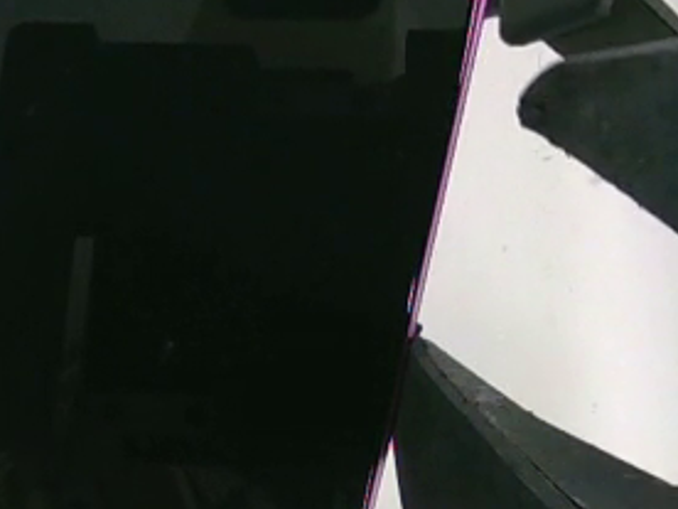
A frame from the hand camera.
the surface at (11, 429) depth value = 0.14 m
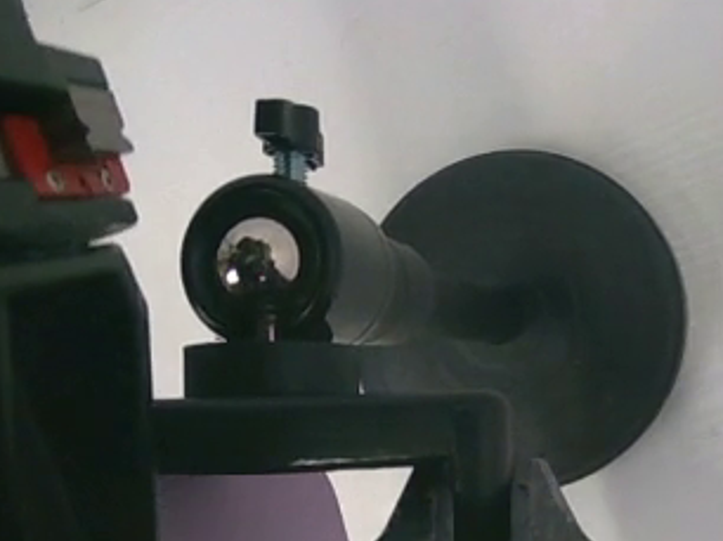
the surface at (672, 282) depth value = 0.28 m
